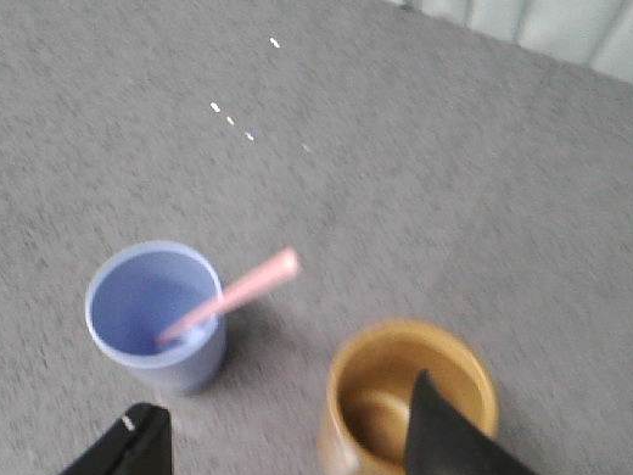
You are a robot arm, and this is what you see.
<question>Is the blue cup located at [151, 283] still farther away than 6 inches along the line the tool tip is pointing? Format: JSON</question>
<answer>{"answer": true}</answer>
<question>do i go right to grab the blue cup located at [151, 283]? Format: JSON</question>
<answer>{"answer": false}</answer>
